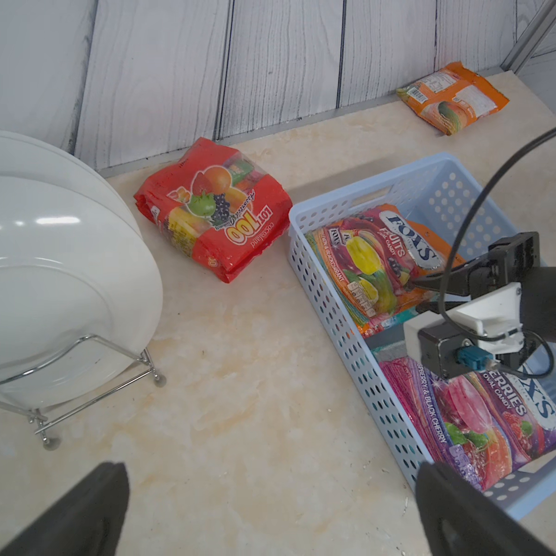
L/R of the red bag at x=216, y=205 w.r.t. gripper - left
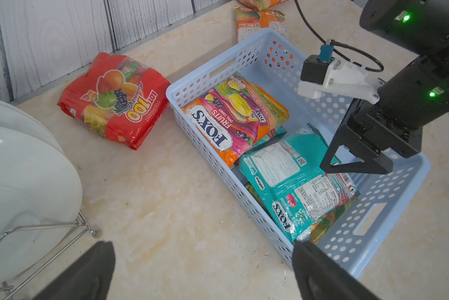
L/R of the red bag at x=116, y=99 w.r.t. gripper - left
